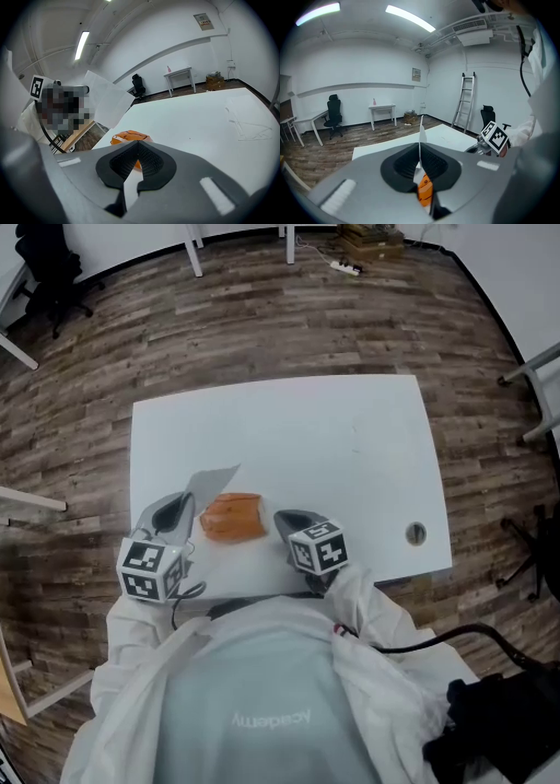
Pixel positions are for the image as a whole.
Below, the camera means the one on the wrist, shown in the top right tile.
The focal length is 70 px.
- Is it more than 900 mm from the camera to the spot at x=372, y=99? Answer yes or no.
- yes
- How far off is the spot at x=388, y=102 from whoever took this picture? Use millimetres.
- 2114 mm
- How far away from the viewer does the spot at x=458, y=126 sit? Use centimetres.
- 193.6 cm
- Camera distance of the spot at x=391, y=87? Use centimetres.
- 203.4 cm
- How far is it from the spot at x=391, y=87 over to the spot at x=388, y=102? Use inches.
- 20.2 in
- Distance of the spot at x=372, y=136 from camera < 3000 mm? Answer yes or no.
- yes
